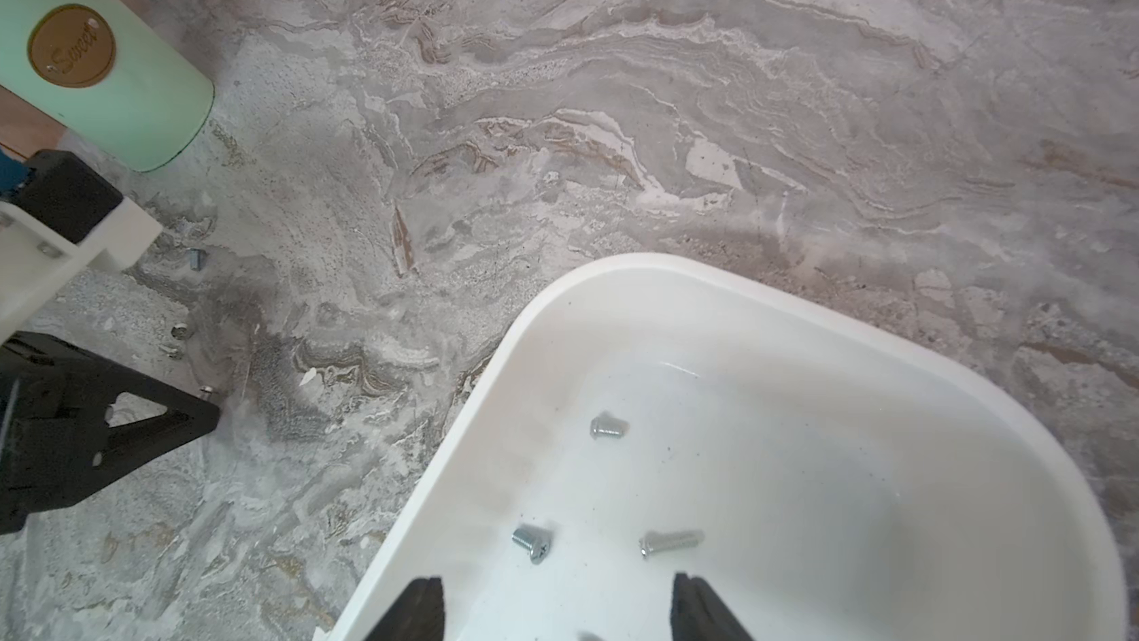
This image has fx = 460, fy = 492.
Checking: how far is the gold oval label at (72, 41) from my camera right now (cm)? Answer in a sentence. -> The distance from the camera to the gold oval label at (72, 41) is 34.0 centimeters.
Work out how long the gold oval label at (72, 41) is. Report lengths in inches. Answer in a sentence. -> Lengthwise, the gold oval label at (72, 41) comes in at around 2.4 inches.
